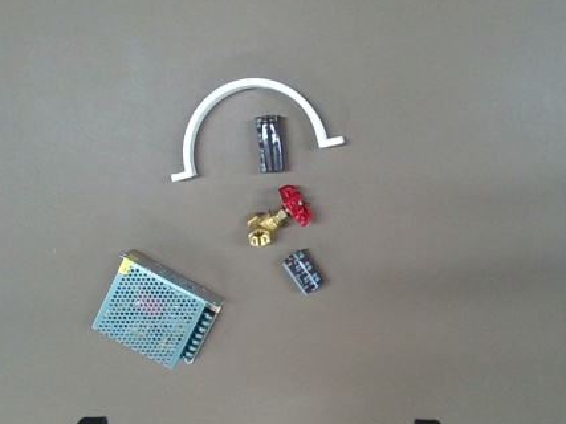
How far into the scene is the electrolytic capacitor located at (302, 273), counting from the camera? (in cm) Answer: Approximately 59.6 centimetres.
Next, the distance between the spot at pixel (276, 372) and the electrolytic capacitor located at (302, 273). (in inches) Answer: I get 5.6 inches.
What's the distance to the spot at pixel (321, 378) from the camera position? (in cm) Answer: The spot at pixel (321, 378) sits about 63.3 centimetres away.
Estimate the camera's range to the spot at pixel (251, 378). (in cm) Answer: Somewhere near 64.1 centimetres.
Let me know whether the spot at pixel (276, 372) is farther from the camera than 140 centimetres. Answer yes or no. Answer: no
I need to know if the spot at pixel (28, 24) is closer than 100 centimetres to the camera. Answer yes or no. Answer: yes
